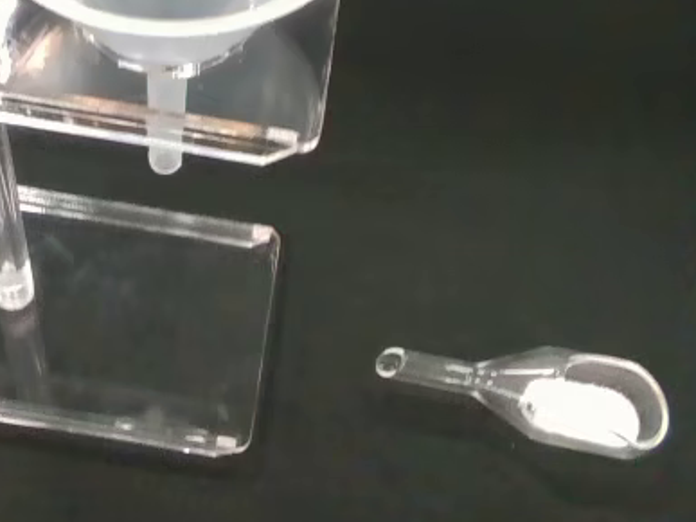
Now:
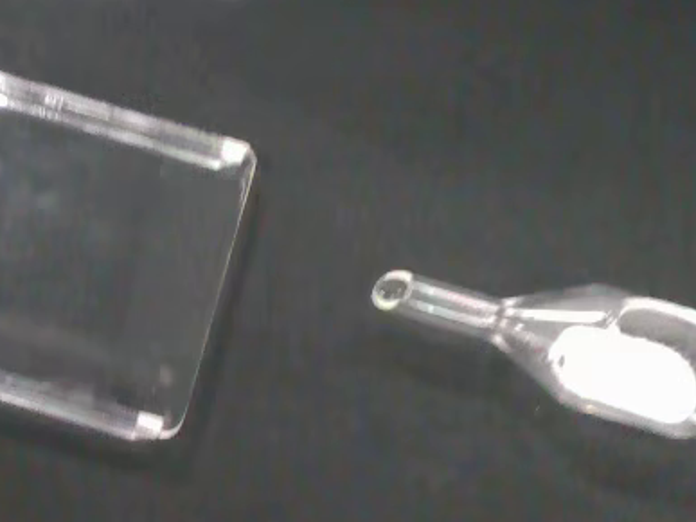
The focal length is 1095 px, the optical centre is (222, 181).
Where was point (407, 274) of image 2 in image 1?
[400, 350]
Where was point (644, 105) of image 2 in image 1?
[584, 195]
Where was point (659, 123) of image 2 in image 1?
[596, 209]
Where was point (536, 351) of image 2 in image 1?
[507, 402]
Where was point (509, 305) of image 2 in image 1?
[481, 367]
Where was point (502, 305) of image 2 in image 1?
[475, 367]
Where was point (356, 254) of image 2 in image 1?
[361, 337]
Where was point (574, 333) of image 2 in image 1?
[535, 387]
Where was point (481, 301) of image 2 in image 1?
[459, 366]
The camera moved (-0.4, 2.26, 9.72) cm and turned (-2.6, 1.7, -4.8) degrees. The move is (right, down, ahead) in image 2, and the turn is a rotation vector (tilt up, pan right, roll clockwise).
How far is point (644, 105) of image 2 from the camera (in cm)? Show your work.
Match in image 1: (584, 195)
Lens distortion: small
Corrected for the turn = (584, 195) rotated by (2.6, -1.7, 4.8) degrees = (548, 174)
Disparity in x = 548 - 644 = -96 px
Pixels from centre = 548 - 222 = 326 px
Depth = (focal length * move right - pixels from centre * move ahead) / disparity = (1095 * (-0.4) - 326 * 9.72) / (-96) = (-438 - 3168.72) / (-96) = -3606.72 / (-96) = 37.6 cm
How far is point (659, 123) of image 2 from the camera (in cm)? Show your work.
Match in image 1: (596, 209)
Lens distortion: small
Corrected for the turn = (596, 209) rotated by (2.6, -1.7, 4.8) degrees = (558, 189)
Disparity in x = 558 - 659 = -101 px
Pixels from centre = 558 - 222 = 336 px
Depth = (focal length * move right - pixels from centre * move ahead) / disparity = (1095 * (-0.4) - 336 * 9.72) / (-101) = (-438 - 3265.92) / (-101) = -3703.92 / (-101) = 36.7 cm
